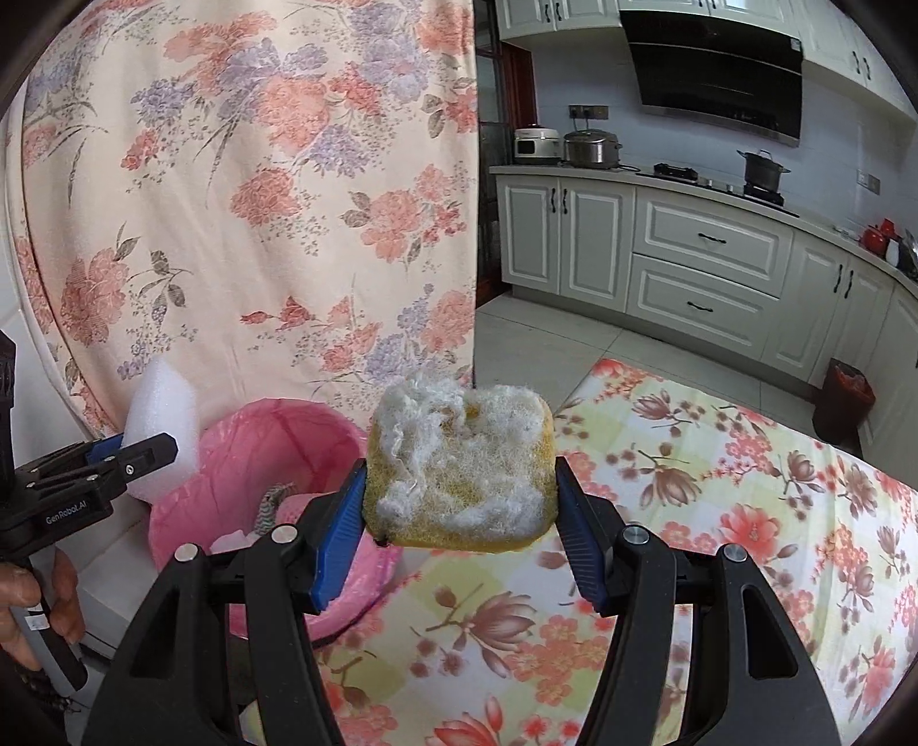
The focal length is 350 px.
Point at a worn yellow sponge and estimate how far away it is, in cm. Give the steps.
Location: (462, 465)
Endpoints: (368, 455), (554, 468)
Size in pixels = sqrt((554 - 368)^2 + (468 - 455)^2) = 186 px
True size: about 5.5 cm
Depth = focal length * true size / size in pixels = 350 * 5.5 / 186 = 10.3 cm
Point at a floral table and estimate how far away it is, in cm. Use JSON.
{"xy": [718, 517], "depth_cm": 25.2}
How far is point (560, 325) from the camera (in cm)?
177.0
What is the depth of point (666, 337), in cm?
152.3
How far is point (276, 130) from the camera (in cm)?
28.8
